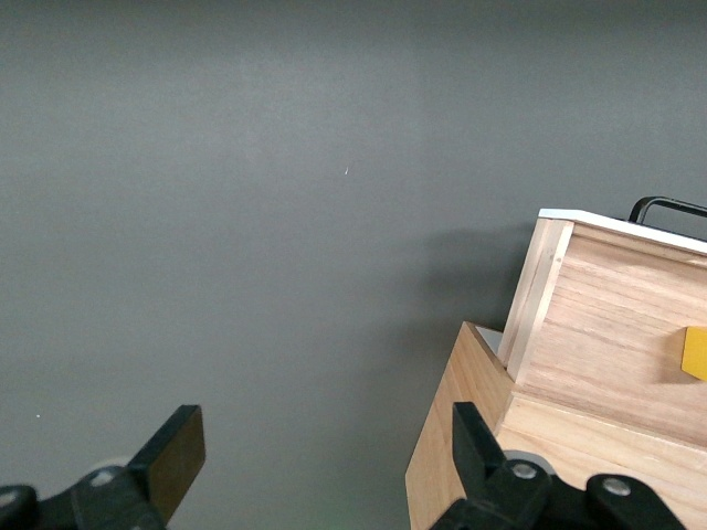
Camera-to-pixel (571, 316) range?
457 millimetres.
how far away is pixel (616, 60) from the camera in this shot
509 millimetres.
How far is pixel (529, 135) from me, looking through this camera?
531 millimetres.
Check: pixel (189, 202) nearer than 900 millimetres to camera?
Yes.
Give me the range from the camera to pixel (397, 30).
510 millimetres.
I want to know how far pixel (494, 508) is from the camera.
88 millimetres.
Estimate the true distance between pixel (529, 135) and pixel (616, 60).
130 millimetres.
